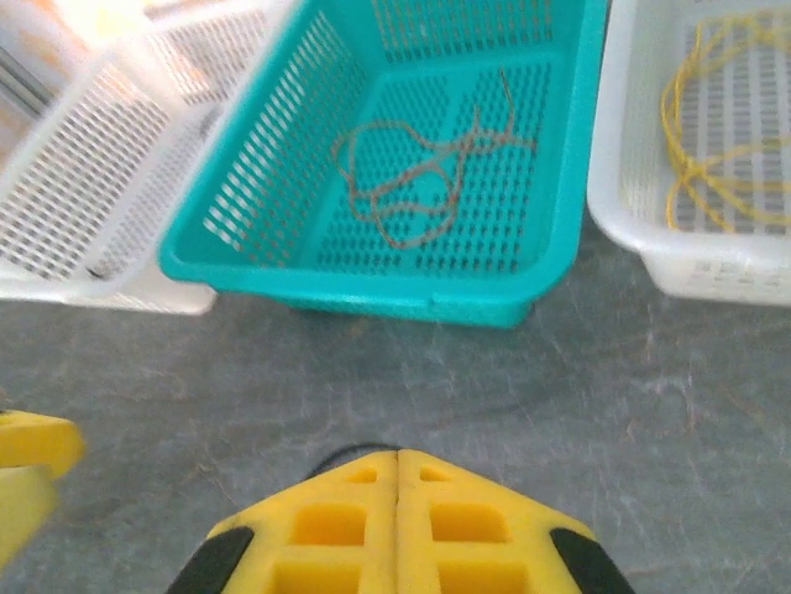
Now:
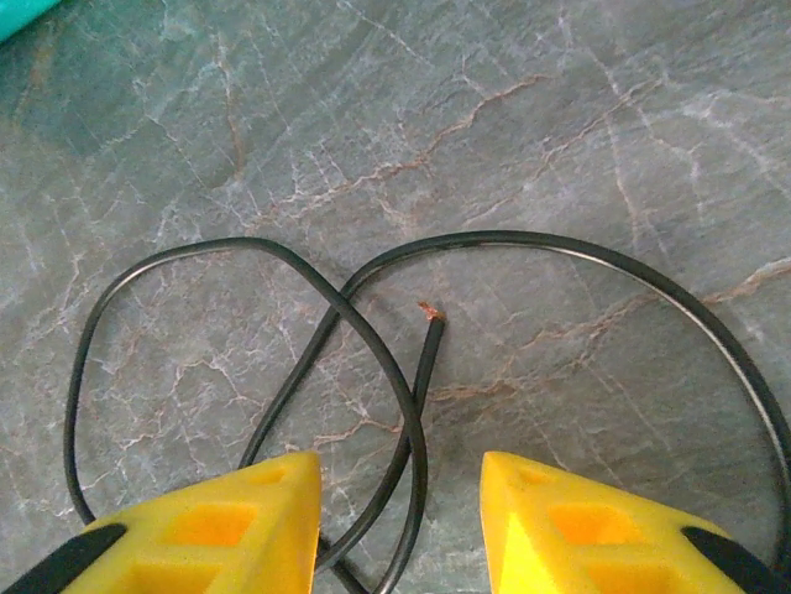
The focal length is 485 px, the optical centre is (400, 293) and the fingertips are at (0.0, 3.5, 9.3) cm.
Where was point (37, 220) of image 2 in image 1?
[316, 393]
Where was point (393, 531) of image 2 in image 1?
out of view
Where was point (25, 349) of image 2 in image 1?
[272, 450]
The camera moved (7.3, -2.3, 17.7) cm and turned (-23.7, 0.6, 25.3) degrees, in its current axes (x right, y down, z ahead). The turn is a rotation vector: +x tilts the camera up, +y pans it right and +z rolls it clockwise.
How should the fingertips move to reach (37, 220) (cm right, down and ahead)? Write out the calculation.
Same point in image 1: (316, 393)
Lens distortion: small
Without the rotation = (316, 393) rotated by (23.7, -0.6, -25.3) degrees = (318, 224)
Parallax in x = 318 - 37 = 281 px
Pixels from centre = 318 - 400 = -82 px
Depth = (focal length * move right - pixels from centre * move ahead) / parallax = (485 * 7.3 - (-82) * 17.7) / 281 = (3540.5 - (-1451.4)) / 281 = 4991.9 / 281 = 17.8 cm
Right of the camera: about -13.5 cm
Down from the camera: about -2.7 cm
Offset = (right, down, depth) - fingertips = (-13.5, -2.7, 17.8) - (0.0, 3.5, 9.3) = (-13.5, -6.2, 8.5) cm
Is that point where the fingertips would close? no
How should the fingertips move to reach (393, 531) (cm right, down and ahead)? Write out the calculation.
Same point in image 1: out of view, so can't triangulate
Estimated depth: about 11.7 cm
Right of the camera = (x - centre x) * depth / focal length = (393 - 400) * 11.7 / 485 = -0.2 cm
Down from the camera = (y - centre y) * depth / focal length = (531 - 293) * 11.7 / 485 = 5.7 cm
Offset = (right, down, depth) - fingertips = (-0.2, 5.7, 11.7) - (0.0, 3.5, 9.3) = (-0.2, 2.2, 2.4) cm
Is that point where the fingertips would close? no
